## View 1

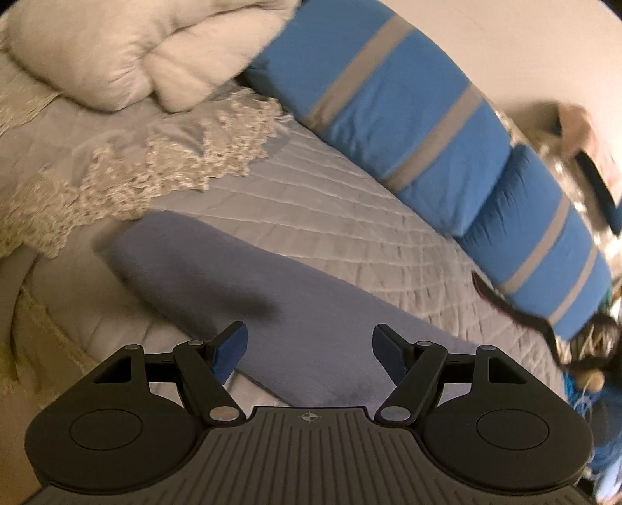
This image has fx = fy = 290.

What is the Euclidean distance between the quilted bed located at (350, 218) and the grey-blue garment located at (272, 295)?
~241 mm
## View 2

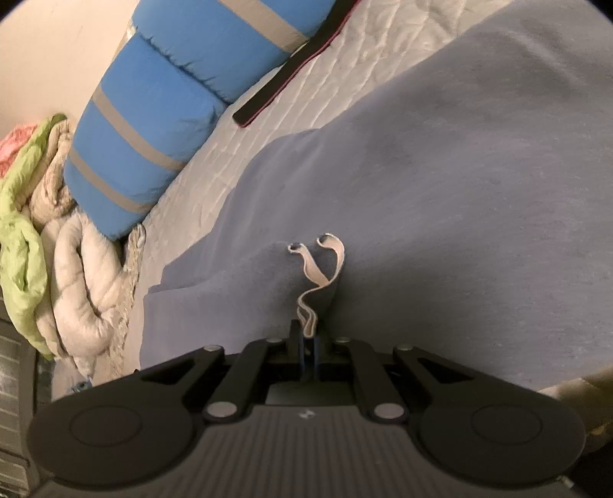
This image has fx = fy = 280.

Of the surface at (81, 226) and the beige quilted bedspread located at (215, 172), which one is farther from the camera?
the surface at (81, 226)
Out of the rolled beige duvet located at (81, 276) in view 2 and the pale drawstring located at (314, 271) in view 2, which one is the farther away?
the rolled beige duvet
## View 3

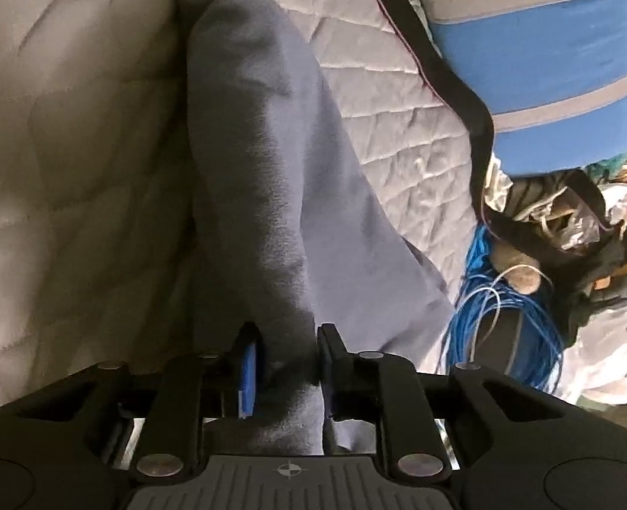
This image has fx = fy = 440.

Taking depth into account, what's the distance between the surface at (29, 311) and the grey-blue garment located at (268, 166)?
~107 mm
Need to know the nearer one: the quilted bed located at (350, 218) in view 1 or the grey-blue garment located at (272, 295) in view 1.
the grey-blue garment
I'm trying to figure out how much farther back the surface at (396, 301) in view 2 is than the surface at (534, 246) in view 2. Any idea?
~44 mm
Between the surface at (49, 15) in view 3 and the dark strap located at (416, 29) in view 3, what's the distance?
~407 mm
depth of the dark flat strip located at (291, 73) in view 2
~336 mm
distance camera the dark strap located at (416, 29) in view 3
~436 mm
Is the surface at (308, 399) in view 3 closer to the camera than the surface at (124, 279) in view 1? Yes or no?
yes
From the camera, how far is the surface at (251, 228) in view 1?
~279 mm
